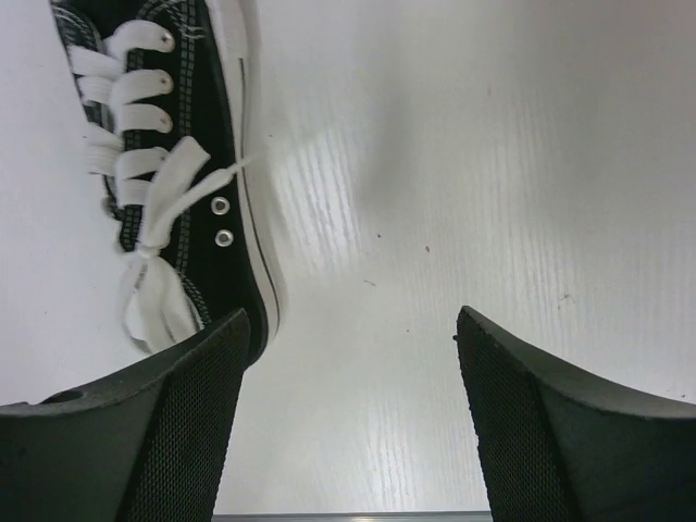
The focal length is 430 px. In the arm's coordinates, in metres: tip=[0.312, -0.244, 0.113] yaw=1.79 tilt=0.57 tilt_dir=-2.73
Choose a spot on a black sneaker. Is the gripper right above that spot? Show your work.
Black sneaker: at (160, 70)
Where the gripper would land: (373, 239)
Error right in the picture ≈ -0.085 m
Error up in the picture ≈ 0.086 m
Picture right, in the arm's axes = (cos(yaw), sin(yaw)) = (cos(1.79), sin(1.79)) = (-0.217, 0.976)
Picture up, in the arm's axes = (-sin(yaw), cos(yaw)) = (-0.976, -0.217)
Move = error right × picture right + error up × picture up = -0.085 × (-0.217, 0.976) + 0.086 × (-0.976, -0.217) = (-0.065, -0.102) m
Target = tip + move = (0.312, -0.244) + (-0.065, -0.102) = (0.247, -0.346) m
Length of the move = √((-0.065)² + (-0.102)²) = 0.121 m
Lined up (within 0.02 m)? 0.121 ≥ 0.02, so no
